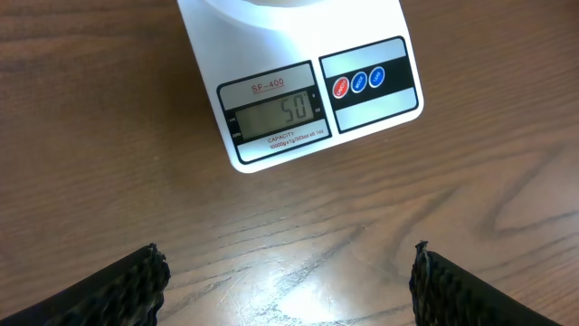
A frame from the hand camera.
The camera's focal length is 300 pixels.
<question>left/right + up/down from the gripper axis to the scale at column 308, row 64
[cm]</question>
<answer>Move 1.2 centimeters right and 4.4 centimeters up.</answer>
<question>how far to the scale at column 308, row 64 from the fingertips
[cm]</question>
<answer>Close to 14.9 centimeters.</answer>
